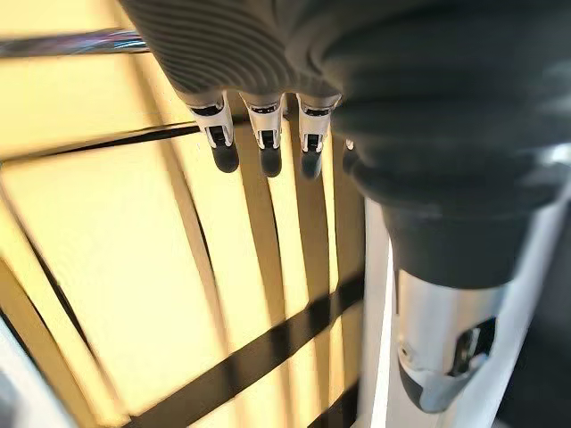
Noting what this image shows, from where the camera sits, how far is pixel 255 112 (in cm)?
14.8

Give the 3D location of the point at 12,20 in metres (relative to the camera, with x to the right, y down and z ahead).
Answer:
(-0.281, -0.211, 0.272)

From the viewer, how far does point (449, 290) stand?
0.075m

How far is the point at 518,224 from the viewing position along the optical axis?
6.0cm

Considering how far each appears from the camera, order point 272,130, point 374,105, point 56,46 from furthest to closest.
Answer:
point 56,46, point 272,130, point 374,105

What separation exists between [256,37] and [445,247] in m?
0.068

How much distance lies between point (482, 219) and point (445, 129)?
0.072ft

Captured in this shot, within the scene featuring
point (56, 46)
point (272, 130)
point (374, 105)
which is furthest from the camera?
point (56, 46)

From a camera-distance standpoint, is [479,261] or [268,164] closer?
[479,261]

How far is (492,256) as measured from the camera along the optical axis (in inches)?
2.60

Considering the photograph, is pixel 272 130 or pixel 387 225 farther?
pixel 272 130

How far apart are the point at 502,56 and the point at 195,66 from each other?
74 millimetres

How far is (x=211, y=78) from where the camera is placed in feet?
0.281

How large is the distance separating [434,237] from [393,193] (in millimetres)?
15

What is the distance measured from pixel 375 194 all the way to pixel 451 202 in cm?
1.7

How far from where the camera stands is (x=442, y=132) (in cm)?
5.4

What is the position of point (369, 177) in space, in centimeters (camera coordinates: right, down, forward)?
(2.0, -1.3, 7.0)

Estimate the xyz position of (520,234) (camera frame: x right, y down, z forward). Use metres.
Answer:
(0.051, 0.001, 0.063)

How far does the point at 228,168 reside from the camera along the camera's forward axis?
0.542 feet

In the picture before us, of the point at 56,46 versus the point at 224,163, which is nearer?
the point at 224,163

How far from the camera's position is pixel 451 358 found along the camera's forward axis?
0.085 metres

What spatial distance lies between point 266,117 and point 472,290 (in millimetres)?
124

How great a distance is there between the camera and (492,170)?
5.6 cm
